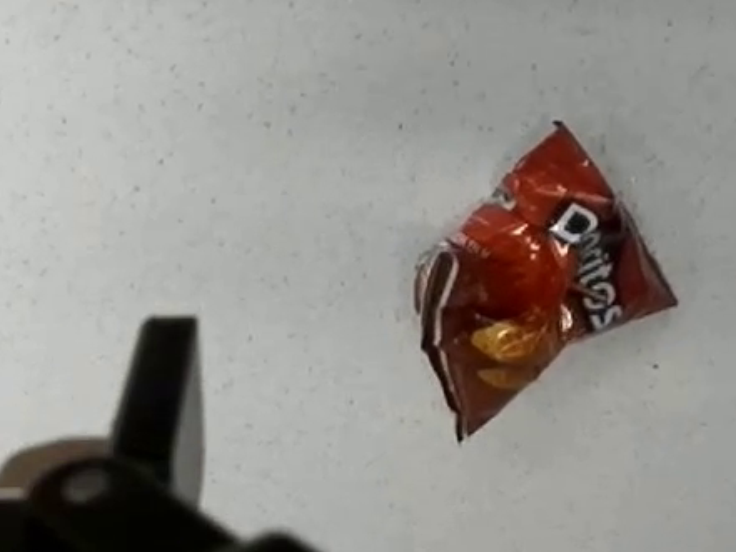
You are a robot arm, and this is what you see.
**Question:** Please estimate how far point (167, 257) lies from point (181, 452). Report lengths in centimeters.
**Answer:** About 49.6 cm.

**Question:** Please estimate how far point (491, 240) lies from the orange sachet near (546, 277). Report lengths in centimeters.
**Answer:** About 3.2 cm.

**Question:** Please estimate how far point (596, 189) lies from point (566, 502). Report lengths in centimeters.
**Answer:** About 22.4 cm.

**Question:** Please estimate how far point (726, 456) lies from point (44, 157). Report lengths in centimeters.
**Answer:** About 40.1 cm.

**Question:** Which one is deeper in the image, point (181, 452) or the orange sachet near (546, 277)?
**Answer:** The orange sachet near (546, 277).

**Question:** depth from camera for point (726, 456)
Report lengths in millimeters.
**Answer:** About 690 mm.

